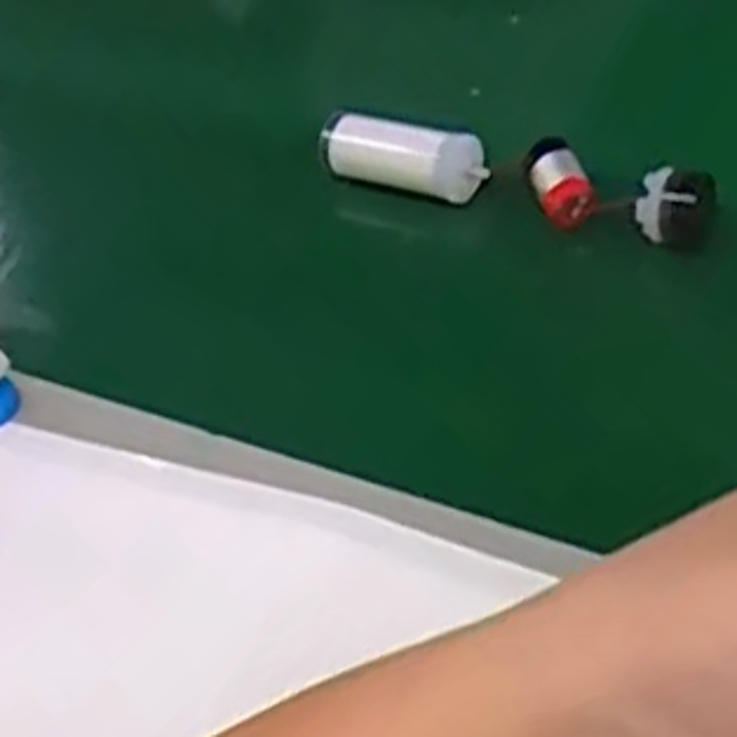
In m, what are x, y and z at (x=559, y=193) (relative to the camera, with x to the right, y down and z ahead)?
(0.058, -0.053, 0.425)

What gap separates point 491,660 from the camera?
0.251 metres

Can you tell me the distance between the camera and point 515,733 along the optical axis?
0.816 ft

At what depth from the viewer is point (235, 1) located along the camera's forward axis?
60.0 cm

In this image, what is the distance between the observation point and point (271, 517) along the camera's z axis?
36.0 cm

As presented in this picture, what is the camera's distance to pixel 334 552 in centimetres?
35.0

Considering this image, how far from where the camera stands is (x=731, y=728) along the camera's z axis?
0.804 ft

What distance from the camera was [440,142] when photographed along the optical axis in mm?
448

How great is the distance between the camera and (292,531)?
35.5 centimetres

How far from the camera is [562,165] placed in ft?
1.415

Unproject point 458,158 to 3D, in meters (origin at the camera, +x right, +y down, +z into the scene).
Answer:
(0.029, -0.067, 0.446)
